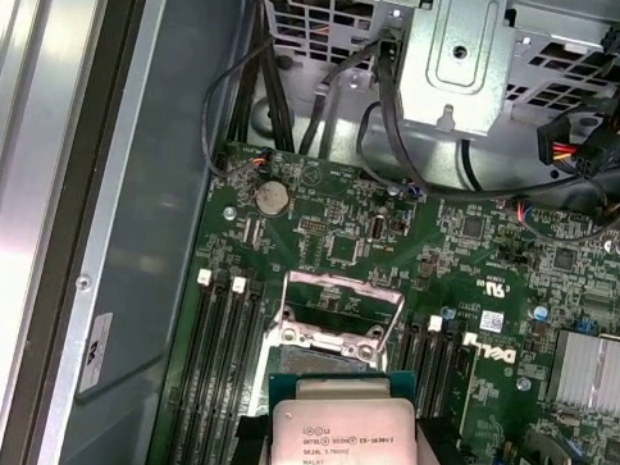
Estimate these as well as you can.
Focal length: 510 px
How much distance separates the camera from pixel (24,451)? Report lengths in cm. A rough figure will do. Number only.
16
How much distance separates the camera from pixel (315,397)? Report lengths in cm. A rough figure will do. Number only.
15
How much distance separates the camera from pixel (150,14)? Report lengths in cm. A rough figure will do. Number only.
17
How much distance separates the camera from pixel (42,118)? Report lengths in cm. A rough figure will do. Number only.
34
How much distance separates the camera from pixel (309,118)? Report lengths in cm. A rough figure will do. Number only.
33
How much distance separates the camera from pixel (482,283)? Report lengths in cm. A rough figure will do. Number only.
31
